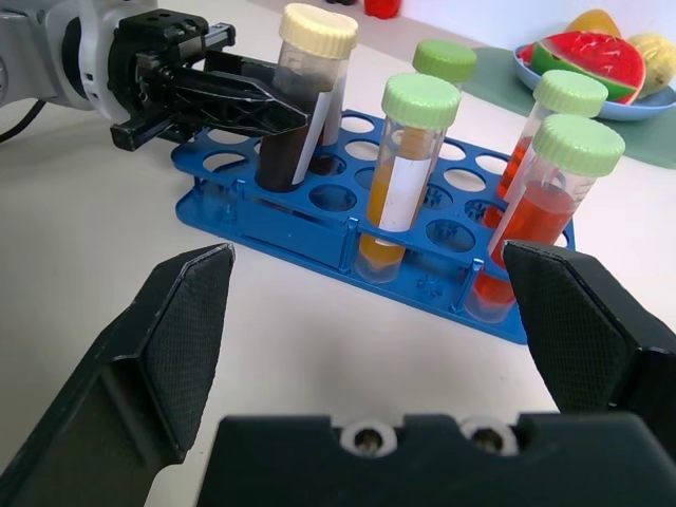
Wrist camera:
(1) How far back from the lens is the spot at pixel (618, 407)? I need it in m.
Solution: approximately 0.065 meters
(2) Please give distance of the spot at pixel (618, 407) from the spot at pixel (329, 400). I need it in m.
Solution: approximately 0.143 meters
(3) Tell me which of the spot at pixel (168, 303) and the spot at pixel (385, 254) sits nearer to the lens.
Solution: the spot at pixel (168, 303)
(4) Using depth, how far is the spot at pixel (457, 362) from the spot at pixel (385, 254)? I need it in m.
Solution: approximately 0.069 meters
